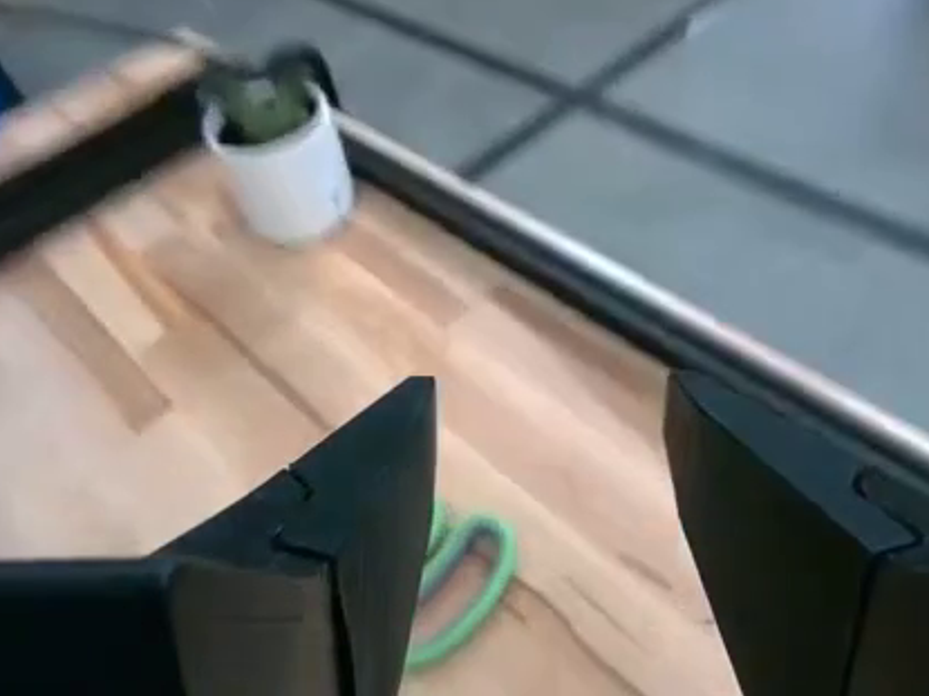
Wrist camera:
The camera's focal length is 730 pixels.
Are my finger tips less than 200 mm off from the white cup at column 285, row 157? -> No
